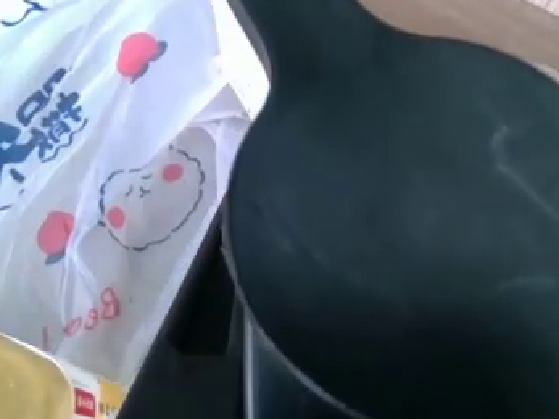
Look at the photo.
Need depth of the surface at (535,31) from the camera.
Estimated at 38.8cm.
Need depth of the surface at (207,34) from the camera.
Estimated at 29.3cm.
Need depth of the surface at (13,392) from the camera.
Estimated at 13.5cm.
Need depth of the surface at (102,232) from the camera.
Estimated at 28.8cm.
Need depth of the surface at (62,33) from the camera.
Estimated at 23.9cm.
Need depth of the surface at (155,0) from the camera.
Estimated at 26.7cm.
